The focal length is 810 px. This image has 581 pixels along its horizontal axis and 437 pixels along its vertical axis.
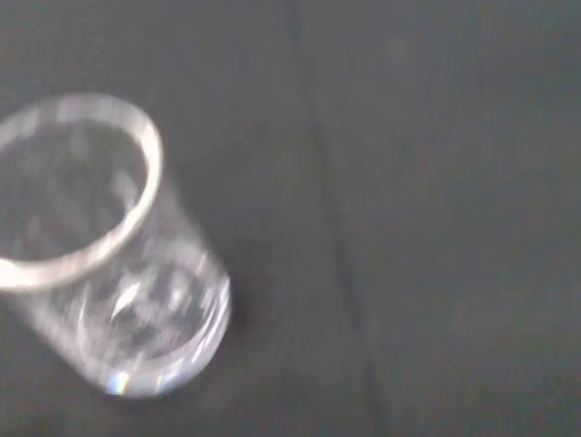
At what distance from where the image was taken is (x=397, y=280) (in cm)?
32.1

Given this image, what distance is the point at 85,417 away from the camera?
0.307 metres

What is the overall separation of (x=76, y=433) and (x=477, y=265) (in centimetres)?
16.5

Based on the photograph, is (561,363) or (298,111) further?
(298,111)

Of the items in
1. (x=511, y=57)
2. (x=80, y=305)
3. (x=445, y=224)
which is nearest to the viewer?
(x=80, y=305)

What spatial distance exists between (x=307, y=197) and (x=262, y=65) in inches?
3.52

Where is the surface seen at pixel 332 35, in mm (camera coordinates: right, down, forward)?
(22, -93, 409)

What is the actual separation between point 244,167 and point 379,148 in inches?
2.42

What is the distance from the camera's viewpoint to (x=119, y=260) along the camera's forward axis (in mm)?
238

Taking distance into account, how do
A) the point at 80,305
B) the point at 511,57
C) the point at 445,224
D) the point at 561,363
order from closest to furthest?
the point at 80,305 < the point at 561,363 < the point at 445,224 < the point at 511,57

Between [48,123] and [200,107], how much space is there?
134mm

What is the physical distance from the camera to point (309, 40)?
0.410 m

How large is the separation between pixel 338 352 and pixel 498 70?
0.159 meters

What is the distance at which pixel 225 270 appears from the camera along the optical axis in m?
0.331

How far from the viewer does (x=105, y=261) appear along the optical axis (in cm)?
23.4

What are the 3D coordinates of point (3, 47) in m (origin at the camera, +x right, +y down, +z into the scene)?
(-0.162, -0.097, 0.447)

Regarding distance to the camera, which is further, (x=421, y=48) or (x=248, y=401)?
(x=421, y=48)

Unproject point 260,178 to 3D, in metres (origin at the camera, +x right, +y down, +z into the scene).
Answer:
(-0.014, -0.018, 0.362)

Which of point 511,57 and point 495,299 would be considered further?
point 511,57

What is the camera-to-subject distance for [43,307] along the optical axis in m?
0.244

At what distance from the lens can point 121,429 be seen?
30.2 centimetres

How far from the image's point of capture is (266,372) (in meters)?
0.306

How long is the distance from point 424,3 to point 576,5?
72 millimetres
